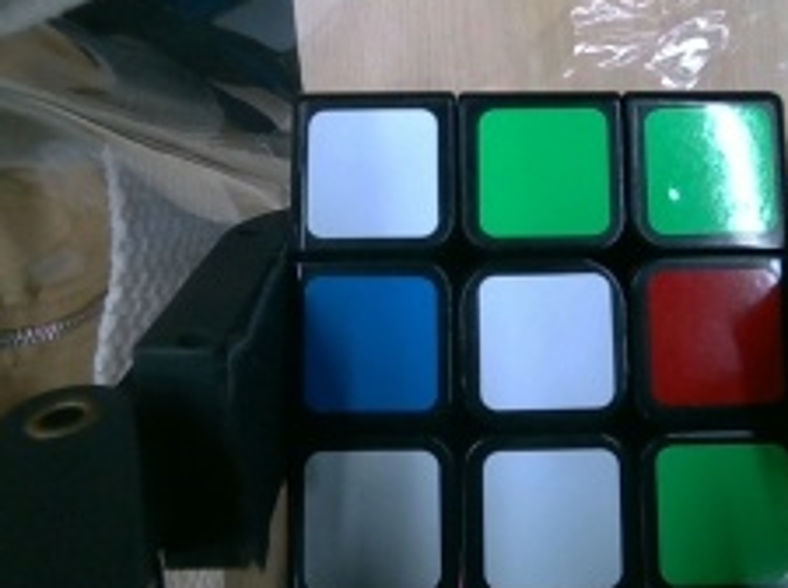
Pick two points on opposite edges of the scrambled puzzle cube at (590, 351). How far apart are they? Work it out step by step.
Physical span ≈ 5.6 cm
Endpoints: (295, 351), (786, 351)
Span in pixels = 786 - 295 = 491 px
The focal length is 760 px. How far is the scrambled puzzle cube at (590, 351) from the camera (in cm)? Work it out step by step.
Depth = focal length · physical span / span in pixels = 760 · 5.6 / 491 = 8.7 cm
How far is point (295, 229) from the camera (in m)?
0.090
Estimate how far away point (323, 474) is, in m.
0.085
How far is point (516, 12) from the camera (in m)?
0.258
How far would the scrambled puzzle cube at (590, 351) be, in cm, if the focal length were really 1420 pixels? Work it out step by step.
Depth = focal length · physical span / span in pixels = 1420 · 5.6 / 491 = 16.2 cm
